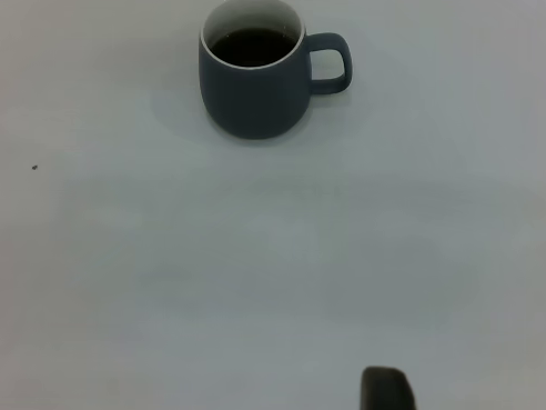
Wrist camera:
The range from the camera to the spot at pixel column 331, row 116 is 59.2 cm.
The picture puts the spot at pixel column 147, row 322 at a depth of 49.1 cm.
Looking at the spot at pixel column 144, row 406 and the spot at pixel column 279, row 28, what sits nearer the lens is the spot at pixel column 144, row 406.
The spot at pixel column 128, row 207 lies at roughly 54.2 cm from the camera.
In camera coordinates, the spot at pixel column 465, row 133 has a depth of 58.3 cm.
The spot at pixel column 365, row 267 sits 51.7 cm from the camera.
